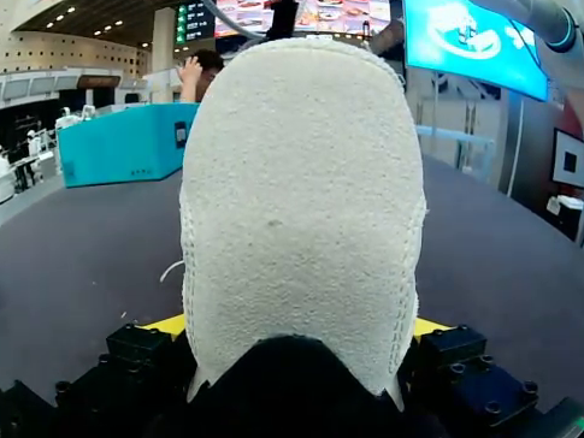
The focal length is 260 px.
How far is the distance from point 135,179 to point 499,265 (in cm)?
55.3

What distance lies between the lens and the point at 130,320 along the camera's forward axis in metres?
0.126

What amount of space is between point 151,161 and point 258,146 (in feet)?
1.412

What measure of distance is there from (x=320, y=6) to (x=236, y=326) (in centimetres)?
616.3

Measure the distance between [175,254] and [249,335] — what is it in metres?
0.165

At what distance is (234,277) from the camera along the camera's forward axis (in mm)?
60

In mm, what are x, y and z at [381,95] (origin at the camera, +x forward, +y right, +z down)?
(56, 22, -31)

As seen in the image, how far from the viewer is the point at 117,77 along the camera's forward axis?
16.204 feet

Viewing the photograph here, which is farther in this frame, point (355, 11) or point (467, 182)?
point (355, 11)

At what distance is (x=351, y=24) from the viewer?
4.208 m

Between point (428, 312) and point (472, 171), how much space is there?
3.062 metres

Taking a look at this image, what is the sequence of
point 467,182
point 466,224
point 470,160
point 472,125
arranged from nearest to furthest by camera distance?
1. point 466,224
2. point 467,182
3. point 470,160
4. point 472,125

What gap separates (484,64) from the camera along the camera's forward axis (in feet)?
3.190

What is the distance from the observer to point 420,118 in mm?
4085

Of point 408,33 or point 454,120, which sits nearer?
point 408,33

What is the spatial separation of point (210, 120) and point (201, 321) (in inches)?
2.09

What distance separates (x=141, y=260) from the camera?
0.188 meters

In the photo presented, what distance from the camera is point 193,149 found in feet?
0.199

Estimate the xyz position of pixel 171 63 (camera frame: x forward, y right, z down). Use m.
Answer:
(5.324, -3.239, -4.153)

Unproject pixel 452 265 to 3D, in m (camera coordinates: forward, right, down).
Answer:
(0.181, 0.134, 0.039)

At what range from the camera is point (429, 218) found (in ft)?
0.873

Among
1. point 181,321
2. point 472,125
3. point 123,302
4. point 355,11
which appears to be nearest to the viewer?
point 181,321

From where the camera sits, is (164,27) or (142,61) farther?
(142,61)
